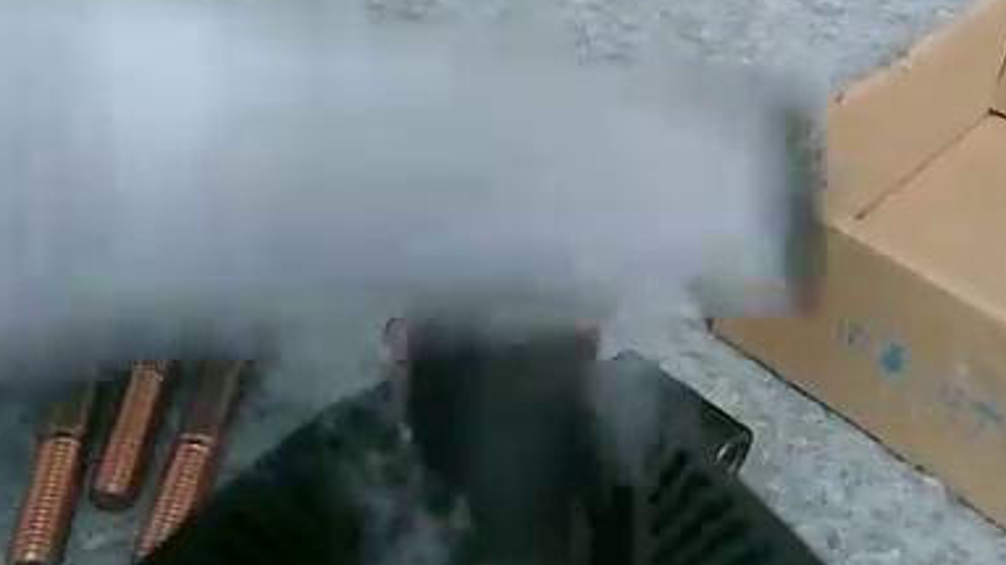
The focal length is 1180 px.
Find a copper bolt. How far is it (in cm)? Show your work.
Position in the image: (127, 453)
Opposite edges: (108, 507), (157, 360)
Apparent size = √((157 − 108)² + (507 − 360)²) = 155 px
Physical size ≈ 3.4 cm
Depth = focal length × physical size / apparent size = 1180 × 3.4 / 155 = 25.9 cm
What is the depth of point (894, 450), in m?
0.265
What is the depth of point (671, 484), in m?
0.111
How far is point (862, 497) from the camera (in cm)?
25.7
